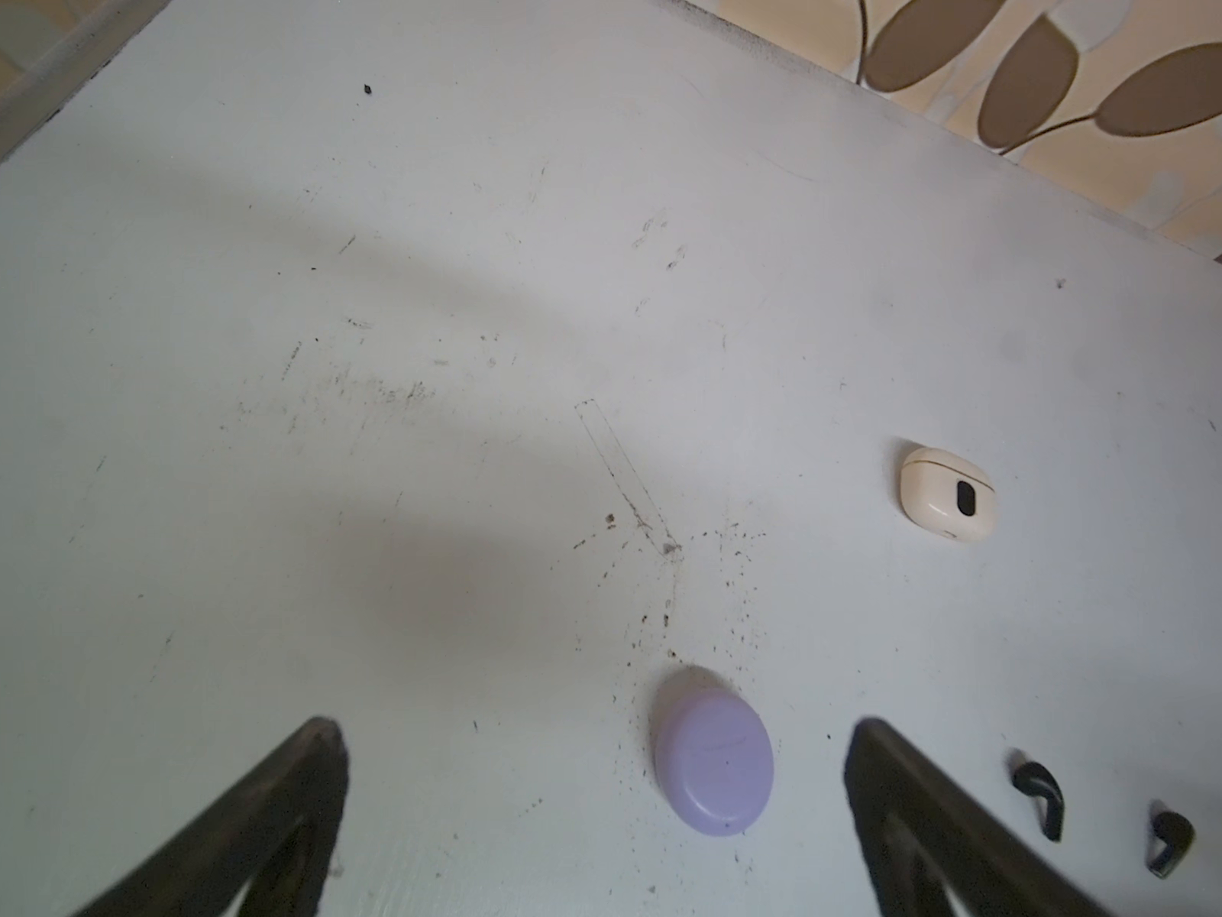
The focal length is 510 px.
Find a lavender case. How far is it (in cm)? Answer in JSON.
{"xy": [714, 764], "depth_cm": 20.0}
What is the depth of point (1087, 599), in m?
0.310
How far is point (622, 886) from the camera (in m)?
0.196
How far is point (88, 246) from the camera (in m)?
0.229
